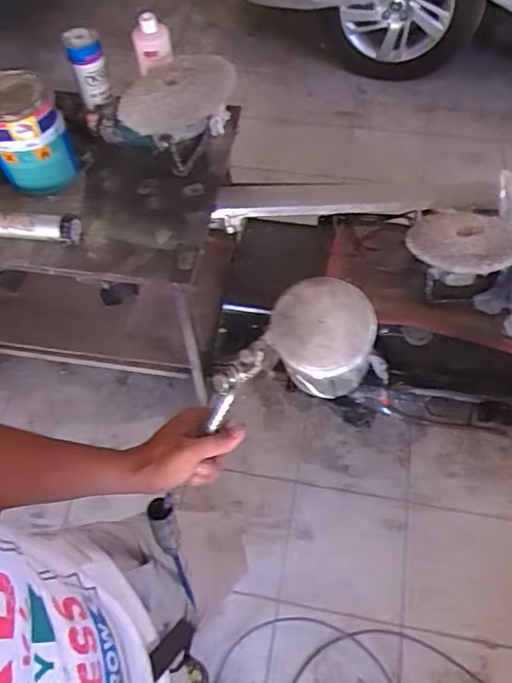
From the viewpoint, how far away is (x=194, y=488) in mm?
1556

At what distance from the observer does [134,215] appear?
126.4cm

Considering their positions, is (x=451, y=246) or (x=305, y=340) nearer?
(x=305, y=340)

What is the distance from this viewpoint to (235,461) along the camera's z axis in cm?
157.8

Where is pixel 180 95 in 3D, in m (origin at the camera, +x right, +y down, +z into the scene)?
(-0.154, -0.503, 1.109)

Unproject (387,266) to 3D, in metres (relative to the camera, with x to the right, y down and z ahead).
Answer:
(0.339, -0.193, 1.405)

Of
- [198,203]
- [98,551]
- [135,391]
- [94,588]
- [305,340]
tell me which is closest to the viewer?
[305,340]

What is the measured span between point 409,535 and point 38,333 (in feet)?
4.083

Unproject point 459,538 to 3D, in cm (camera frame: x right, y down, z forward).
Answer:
(54.8, 52.8, 147.1)

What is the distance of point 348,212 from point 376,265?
223 millimetres

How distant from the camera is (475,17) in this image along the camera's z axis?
2.314m

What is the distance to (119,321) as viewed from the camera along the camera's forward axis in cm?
170.8

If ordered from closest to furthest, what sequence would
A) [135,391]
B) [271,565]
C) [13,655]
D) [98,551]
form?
[13,655] → [98,551] → [271,565] → [135,391]

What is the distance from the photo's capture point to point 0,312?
69.60 inches

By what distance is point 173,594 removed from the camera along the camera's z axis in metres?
0.693

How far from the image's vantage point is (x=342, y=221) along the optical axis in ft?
5.131

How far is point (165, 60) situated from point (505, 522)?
1.458 metres

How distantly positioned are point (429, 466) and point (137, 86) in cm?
125.3

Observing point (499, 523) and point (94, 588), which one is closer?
point (94, 588)

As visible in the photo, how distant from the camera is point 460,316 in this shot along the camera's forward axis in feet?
4.345

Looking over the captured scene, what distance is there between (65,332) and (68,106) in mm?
662

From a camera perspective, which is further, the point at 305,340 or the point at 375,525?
the point at 375,525

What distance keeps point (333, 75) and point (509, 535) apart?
219.3cm
